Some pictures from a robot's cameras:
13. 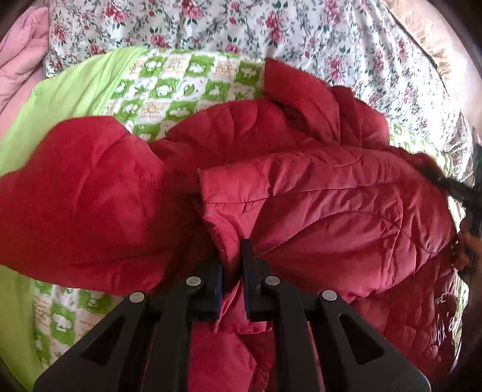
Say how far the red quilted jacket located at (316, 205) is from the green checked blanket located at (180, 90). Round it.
~25 cm.
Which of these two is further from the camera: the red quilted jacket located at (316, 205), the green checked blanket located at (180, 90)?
The green checked blanket.
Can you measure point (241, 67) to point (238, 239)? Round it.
~28 cm.
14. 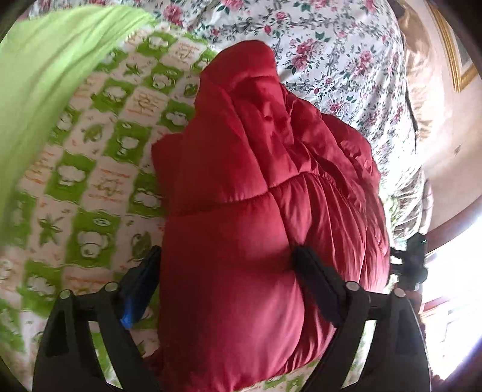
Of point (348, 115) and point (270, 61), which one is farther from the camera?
Point (348, 115).
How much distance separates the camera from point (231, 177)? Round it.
~9 cm.
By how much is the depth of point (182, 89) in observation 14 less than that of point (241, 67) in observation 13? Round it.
6 cm.
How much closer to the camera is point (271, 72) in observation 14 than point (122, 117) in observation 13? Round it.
8 cm.
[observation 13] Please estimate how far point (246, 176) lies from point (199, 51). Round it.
~30 cm.
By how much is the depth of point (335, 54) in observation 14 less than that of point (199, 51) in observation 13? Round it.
6 cm.
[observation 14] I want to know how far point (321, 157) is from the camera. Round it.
~16 cm.
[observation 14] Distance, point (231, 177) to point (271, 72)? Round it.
~12 cm.
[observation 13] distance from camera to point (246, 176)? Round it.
~12 cm.
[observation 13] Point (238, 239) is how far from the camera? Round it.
~11 cm.
